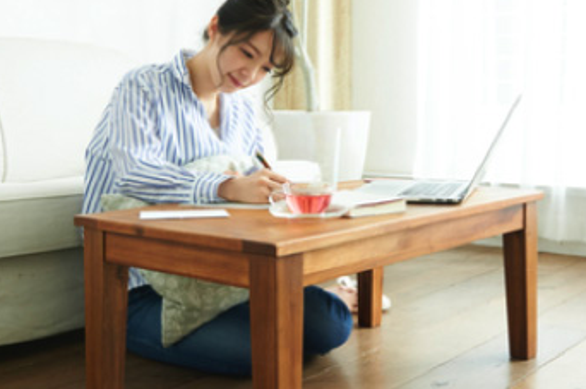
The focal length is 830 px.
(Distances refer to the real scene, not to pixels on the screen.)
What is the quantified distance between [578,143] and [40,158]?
6.39 feet

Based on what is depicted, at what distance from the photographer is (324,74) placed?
11.9ft

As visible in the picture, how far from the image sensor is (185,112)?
6.02 feet

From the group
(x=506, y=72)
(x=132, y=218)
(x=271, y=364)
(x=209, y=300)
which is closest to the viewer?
(x=271, y=364)

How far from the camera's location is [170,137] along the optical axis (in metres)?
1.80

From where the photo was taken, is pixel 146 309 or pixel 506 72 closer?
pixel 146 309

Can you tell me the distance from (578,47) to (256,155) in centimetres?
161

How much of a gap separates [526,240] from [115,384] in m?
0.96

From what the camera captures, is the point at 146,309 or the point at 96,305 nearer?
the point at 96,305

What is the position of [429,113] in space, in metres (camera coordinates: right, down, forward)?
(0.58, -0.34, 3.51)

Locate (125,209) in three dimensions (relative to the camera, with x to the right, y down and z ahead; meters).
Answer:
(-0.33, 0.03, 1.65)

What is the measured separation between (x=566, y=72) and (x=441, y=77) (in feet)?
1.79

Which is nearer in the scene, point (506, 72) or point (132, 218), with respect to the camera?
point (132, 218)

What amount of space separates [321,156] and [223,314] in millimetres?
1285

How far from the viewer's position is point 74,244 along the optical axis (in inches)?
80.1

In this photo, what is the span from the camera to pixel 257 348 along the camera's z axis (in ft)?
4.20

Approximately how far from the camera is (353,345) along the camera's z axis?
2091 mm

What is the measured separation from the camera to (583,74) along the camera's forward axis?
3080 mm

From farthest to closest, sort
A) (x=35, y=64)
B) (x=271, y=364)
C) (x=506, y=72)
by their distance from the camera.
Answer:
(x=506, y=72), (x=35, y=64), (x=271, y=364)

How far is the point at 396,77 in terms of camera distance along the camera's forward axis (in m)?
3.69

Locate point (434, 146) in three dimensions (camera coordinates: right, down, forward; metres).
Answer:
(0.60, -0.20, 3.50)

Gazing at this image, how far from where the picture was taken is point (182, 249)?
4.55 feet

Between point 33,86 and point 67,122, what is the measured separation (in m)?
0.15
